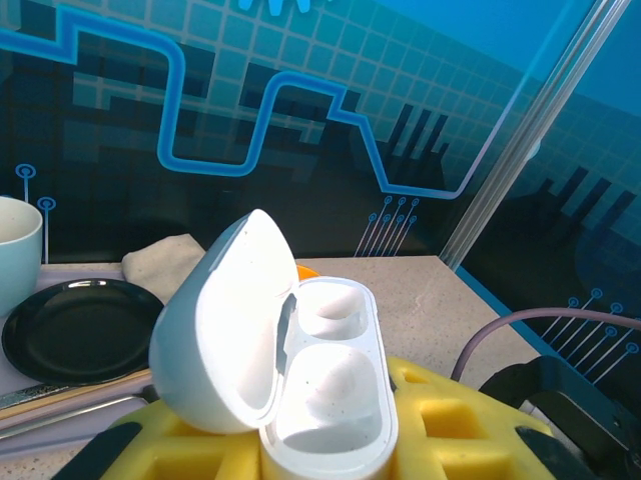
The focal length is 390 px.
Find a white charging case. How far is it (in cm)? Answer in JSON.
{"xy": [261, 350], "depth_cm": 6.9}
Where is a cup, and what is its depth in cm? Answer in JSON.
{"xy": [21, 219], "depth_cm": 39.1}
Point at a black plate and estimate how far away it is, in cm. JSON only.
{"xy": [81, 332], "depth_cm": 39.9}
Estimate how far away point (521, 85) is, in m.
0.71
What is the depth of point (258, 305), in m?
0.07
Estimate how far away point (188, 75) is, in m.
0.44
